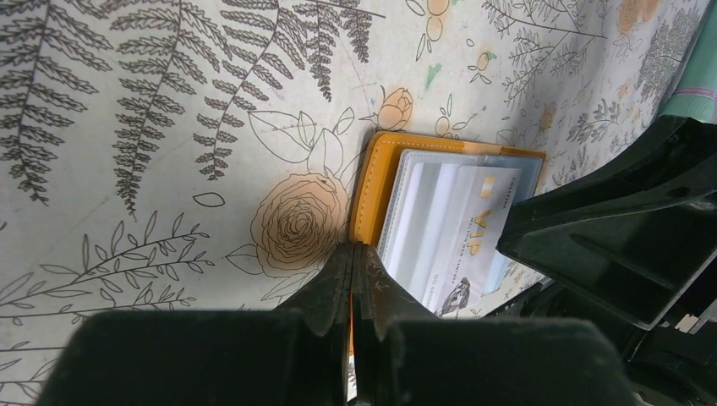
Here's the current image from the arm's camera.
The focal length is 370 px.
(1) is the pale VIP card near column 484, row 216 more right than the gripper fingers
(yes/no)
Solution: Yes
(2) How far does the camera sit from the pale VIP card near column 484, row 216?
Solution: 20cm
